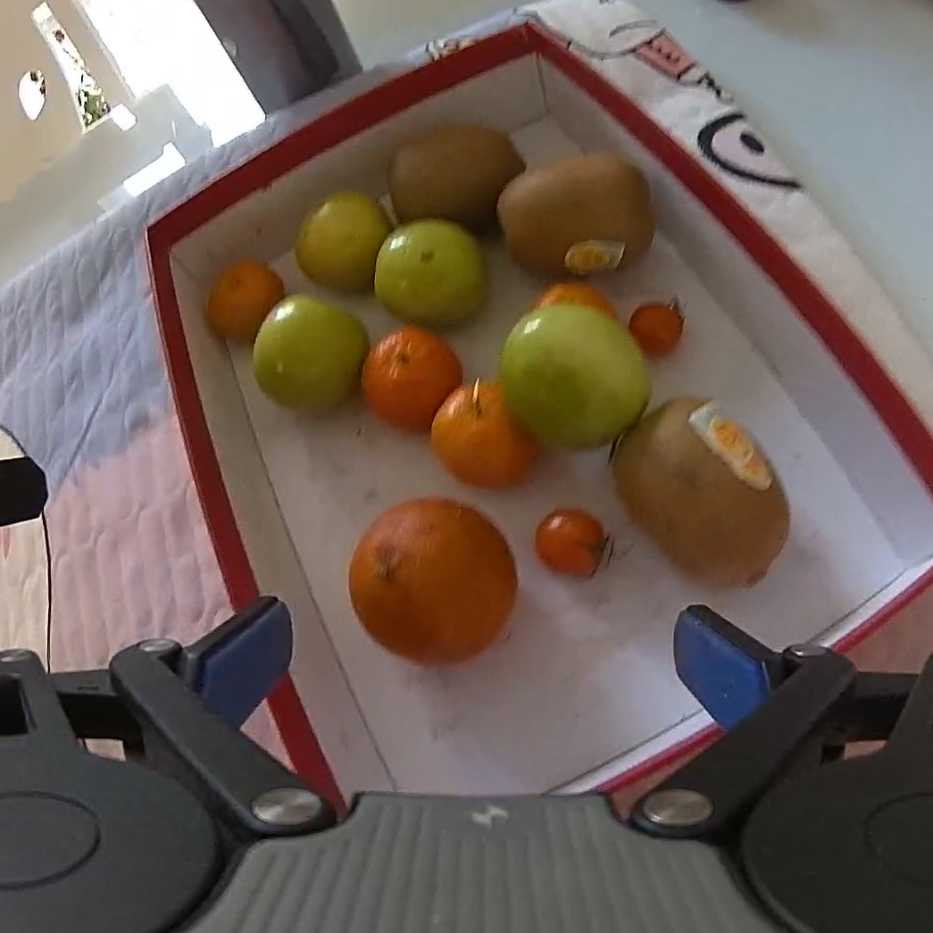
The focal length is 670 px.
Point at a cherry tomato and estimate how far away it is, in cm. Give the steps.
Pixel: (574, 545)
Edges: (535, 533), (611, 551)
Size in the image = √((611 − 535)² + (551 − 533)²) = 78 px
Physical size ≈ 2.8 cm
Depth = focal length × physical size ÷ size in the image = 670 × 2.8 ÷ 78 = 24.1 cm
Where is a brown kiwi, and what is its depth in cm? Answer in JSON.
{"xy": [574, 215], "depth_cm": 25.4}
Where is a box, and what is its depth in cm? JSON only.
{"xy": [579, 699], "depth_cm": 23.0}
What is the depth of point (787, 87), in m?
0.345
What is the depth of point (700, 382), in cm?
26.4
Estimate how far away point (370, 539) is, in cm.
21.9
